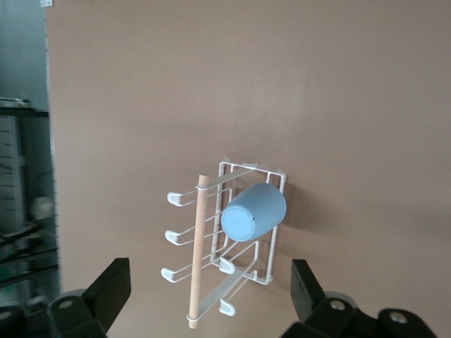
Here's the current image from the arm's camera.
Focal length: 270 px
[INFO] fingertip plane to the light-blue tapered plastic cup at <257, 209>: 21.2cm
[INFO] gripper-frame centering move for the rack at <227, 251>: Right: 1.0cm, then down: 14.7cm
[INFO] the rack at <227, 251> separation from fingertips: 44.1cm
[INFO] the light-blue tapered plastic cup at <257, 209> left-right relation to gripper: Right
